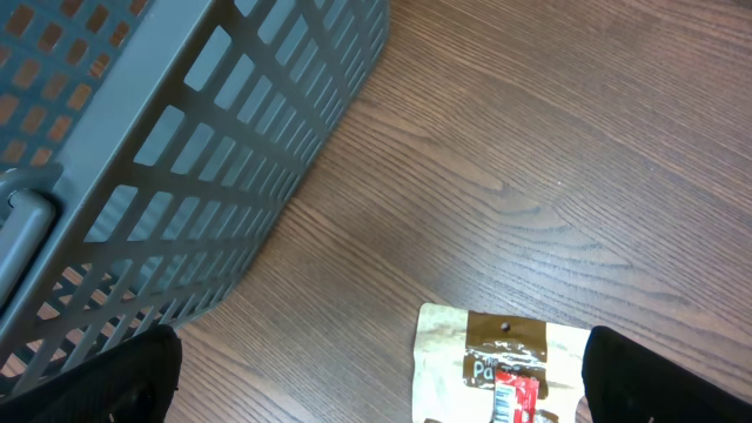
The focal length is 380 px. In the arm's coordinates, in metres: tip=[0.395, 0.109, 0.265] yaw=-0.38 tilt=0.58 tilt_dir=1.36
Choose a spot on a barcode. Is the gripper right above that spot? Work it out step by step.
Barcode: at (505, 394)
Spot straight below the gripper: (407, 280)
Offset right in the image ≈ 0.082 m
Offset up in the image ≈ -0.090 m
Image right, in the arm's axes = (cos(yaw), sin(yaw)) = (cos(-0.38), sin(-0.38)) = (0.929, -0.371)
Image up, in the arm's axes = (-sin(yaw), cos(yaw)) = (0.371, 0.929)
Move = offset right · image right + offset up · image up = 0.082 · (0.929, -0.371) + (-0.090) · (0.371, 0.929) = (0.043, -0.114) m
Goal = tip + move = (0.395, 0.109) + (0.043, -0.114) = (0.438, -0.005) m
Length of the move = √(0.043² + (-0.114)²) = 0.122 m
Lined up (within 0.02 m)? 0.122 ≥ 0.02, so no
